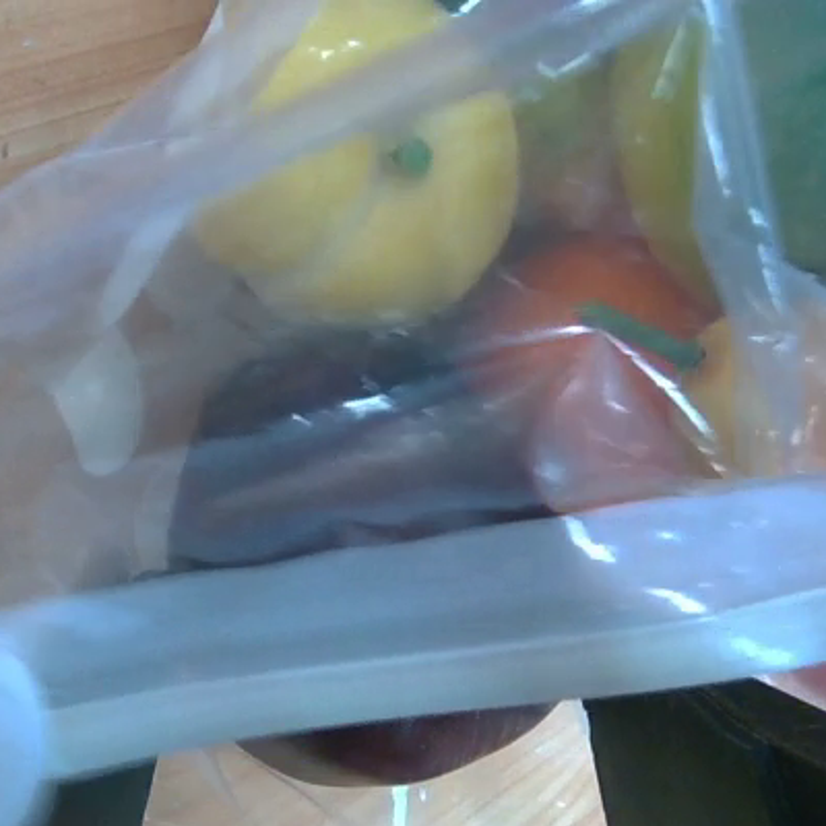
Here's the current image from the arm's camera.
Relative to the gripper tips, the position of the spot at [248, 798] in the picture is lower.
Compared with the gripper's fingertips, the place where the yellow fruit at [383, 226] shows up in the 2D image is higher.
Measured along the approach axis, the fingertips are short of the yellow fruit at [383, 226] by 4.6cm.
